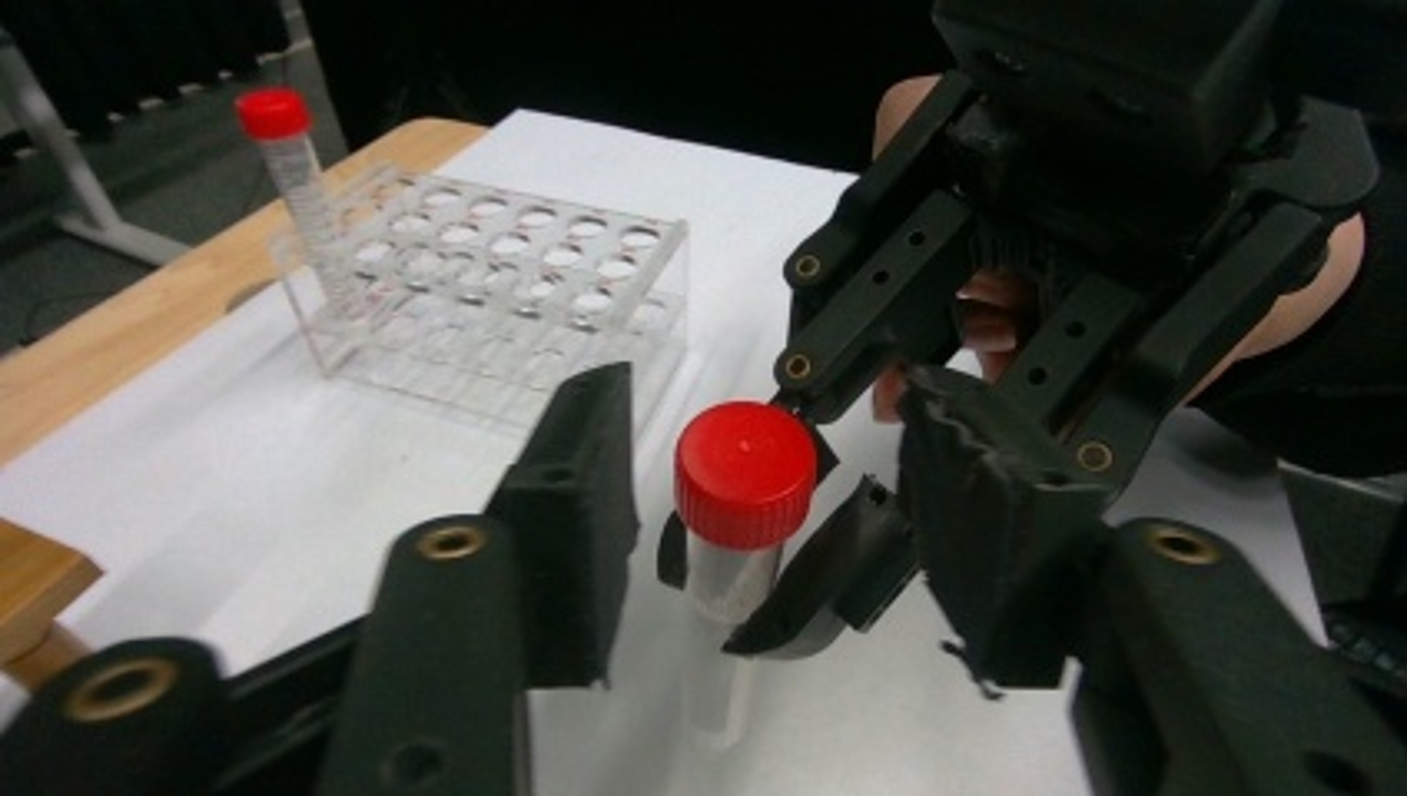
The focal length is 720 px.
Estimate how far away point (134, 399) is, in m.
0.322
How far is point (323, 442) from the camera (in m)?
0.308
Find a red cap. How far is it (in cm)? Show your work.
Pixel: (744, 452)
Edges: (744, 402), (744, 548)
Size in the image = 548 − 402 = 146 px
Real size ≈ 2.3 cm
Depth = focal length × real size ÷ size in the image = 720 × 2.3 ÷ 146 = 11.3 cm
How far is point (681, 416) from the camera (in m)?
0.327
